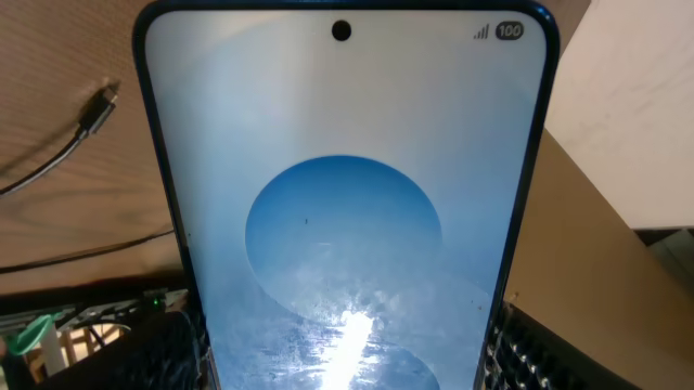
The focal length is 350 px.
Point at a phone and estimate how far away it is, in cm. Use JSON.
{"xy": [345, 113], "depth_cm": 6.5}
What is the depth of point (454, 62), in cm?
6.1
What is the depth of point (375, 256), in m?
0.08
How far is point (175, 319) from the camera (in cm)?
8.3
